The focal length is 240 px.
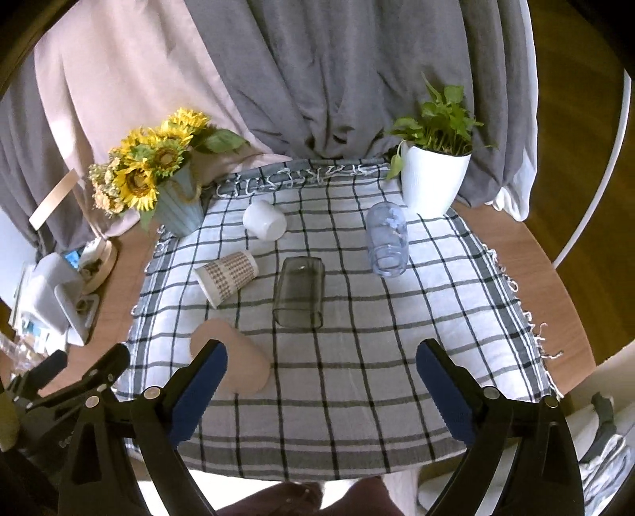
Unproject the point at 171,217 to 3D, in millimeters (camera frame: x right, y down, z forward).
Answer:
(-322, -119, 451)

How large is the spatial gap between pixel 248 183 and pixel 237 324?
36.9 centimetres

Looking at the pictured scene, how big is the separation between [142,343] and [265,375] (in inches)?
9.93

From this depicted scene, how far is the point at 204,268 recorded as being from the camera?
0.344 meters

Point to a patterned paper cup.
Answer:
(226, 278)

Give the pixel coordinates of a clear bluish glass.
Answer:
(387, 242)

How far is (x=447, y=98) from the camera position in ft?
1.033

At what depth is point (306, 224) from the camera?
0.482m

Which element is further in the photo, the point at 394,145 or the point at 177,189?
the point at 394,145

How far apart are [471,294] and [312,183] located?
42.7 cm

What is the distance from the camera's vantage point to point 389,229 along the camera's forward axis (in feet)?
1.183

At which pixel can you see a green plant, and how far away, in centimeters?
(435,175), 37.9 centimeters

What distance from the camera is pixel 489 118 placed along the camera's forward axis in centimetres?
32.2

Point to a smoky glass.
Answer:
[300, 292]

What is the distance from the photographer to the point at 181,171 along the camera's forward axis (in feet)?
1.294

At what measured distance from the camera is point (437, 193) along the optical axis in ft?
1.358

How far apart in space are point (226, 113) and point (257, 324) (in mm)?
470

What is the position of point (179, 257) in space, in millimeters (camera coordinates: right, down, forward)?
(-304, -33, 465)

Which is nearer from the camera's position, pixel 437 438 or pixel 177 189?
pixel 437 438

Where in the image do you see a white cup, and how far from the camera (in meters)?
[265,220], 0.422 meters

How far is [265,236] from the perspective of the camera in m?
0.430

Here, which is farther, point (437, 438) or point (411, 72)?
point (411, 72)
